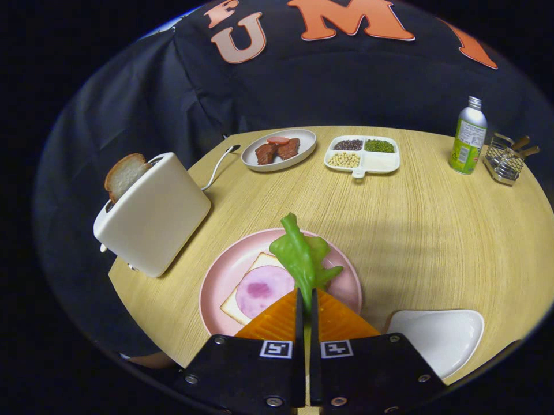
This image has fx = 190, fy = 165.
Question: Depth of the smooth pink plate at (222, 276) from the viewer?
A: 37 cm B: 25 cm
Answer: B: 25 cm

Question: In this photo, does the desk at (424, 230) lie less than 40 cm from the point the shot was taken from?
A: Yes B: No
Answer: A: Yes

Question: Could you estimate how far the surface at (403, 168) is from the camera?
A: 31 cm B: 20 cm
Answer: A: 31 cm

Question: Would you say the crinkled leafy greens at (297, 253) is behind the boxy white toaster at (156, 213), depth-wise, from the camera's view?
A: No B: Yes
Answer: A: No

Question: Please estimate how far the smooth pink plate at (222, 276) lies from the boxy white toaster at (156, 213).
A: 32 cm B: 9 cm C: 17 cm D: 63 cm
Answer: C: 17 cm

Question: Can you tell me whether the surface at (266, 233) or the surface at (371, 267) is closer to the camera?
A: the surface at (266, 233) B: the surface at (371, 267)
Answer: B: the surface at (371, 267)

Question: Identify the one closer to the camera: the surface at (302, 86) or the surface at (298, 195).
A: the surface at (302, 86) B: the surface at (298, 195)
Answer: B: the surface at (298, 195)

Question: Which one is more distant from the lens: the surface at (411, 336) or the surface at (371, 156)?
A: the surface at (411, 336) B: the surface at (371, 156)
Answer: B: the surface at (371, 156)

